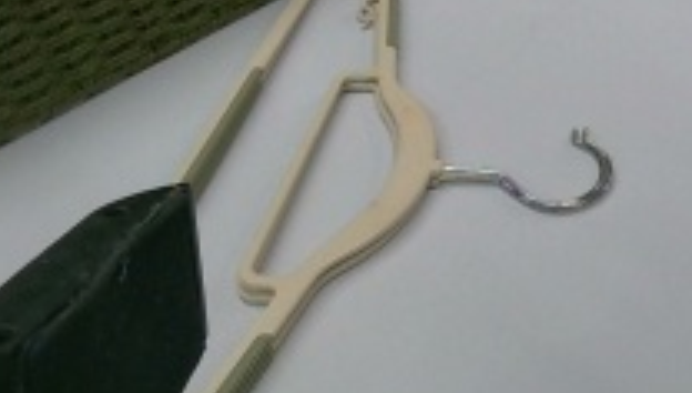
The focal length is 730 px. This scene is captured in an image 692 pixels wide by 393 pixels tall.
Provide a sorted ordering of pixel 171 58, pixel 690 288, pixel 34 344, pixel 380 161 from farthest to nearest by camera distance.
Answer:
pixel 171 58 → pixel 380 161 → pixel 690 288 → pixel 34 344

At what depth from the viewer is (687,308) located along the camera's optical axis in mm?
258

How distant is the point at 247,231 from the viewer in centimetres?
34.5

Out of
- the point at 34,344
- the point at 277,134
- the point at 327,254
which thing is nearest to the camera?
the point at 34,344

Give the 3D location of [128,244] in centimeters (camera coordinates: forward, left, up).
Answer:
(8.1, 2.3, -0.5)

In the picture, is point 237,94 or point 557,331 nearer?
point 557,331

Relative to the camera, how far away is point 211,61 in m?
0.46

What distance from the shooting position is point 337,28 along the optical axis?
18.28 inches

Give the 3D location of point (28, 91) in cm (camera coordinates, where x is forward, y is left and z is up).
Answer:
(43.4, 17.7, 6.0)

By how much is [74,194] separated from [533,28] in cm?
27.0

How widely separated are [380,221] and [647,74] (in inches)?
6.61

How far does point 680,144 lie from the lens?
0.32 metres

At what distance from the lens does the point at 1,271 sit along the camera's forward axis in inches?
14.23

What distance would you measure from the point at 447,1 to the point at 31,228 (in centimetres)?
27.3

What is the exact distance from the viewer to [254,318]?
30.6 cm

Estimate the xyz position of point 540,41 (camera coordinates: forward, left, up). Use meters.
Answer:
(0.408, -0.114, 0.090)

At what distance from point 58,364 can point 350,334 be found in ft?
0.73

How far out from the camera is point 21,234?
0.38 metres

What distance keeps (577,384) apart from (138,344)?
0.20 metres

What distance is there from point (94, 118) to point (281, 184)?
0.490ft

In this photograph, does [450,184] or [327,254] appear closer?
[327,254]

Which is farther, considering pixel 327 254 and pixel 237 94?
pixel 237 94

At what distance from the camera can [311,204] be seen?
34.8 centimetres
